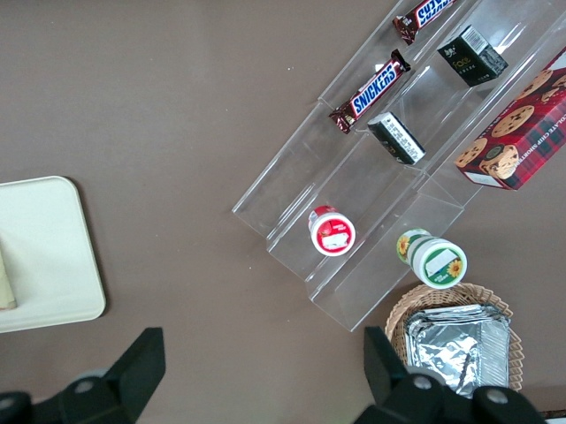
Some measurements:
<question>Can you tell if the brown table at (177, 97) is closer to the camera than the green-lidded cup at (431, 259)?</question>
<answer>no</answer>
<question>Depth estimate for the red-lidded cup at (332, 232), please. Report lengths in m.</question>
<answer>0.397 metres</answer>
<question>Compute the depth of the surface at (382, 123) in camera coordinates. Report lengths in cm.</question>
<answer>41.9 centimetres</answer>
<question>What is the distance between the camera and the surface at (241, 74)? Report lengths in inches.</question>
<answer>22.4 inches</answer>
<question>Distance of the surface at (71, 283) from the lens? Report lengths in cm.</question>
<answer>62.3 centimetres</answer>
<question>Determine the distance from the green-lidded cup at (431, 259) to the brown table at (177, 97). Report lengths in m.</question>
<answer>0.452 metres</answer>
